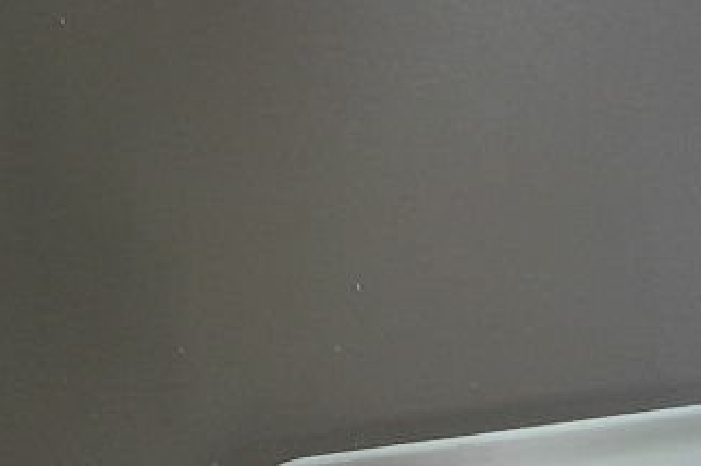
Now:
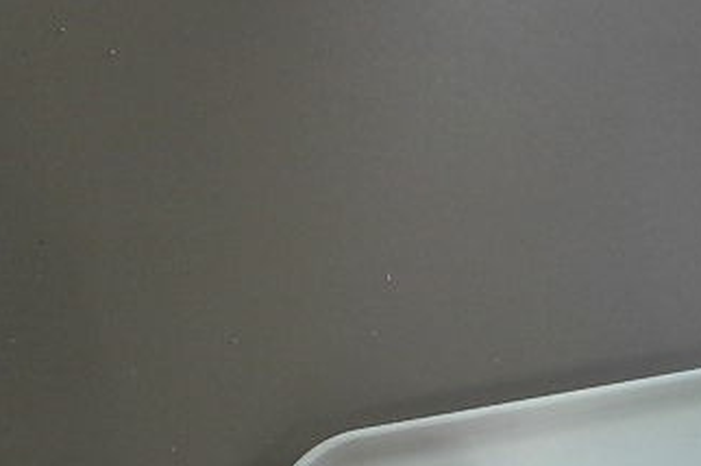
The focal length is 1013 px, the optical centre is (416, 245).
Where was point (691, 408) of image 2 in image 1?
[689, 447]
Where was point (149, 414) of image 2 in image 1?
[79, 428]
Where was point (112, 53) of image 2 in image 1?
[62, 23]
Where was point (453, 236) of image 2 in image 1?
[434, 243]
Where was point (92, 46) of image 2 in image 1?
[40, 15]
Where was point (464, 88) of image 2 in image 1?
[455, 79]
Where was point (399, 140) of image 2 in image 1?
[379, 134]
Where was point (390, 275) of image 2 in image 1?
[360, 284]
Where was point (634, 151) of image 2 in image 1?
[642, 158]
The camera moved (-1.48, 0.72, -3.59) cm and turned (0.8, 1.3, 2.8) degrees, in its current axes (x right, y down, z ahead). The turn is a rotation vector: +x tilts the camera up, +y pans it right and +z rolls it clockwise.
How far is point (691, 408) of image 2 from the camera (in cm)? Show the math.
In image 1: (689, 447)
Lens distortion: small
With the camera's turn undone = (689, 447) rotated by (-0.8, -1.3, -2.8) degrees = (675, 448)
Shift in y = 448 − 408 = 40 px
Pixels from centre = 448 − 245 = 203 px
Depth = (focal length × move down − pixels from centre × move ahead) / shift = (1013 × 0.72 − 203 × (-3.59)) / 40 = (729.36 − (-728.77)) / 40 = 1458.13 / 40 = 36.5 cm
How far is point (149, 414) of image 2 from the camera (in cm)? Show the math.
In image 1: (79, 428)
Lens distortion: small
With the camera's turn undone = (79, 428) rotated by (-0.8, -1.3, -2.8) degrees = (62, 461)
Shift in x = 62 − 149 = -87 px
Pixels from centre = 62 − 416 = -354 px
Depth = (focal length × move right − pixels from centre × move ahead) / shift = (1013 × (-1.48) − (-354) × (-3.59)) / (-87) = (-1499.24 − 1270.86) / (-87) = -2770.1 / (-87) = 31.8 cm
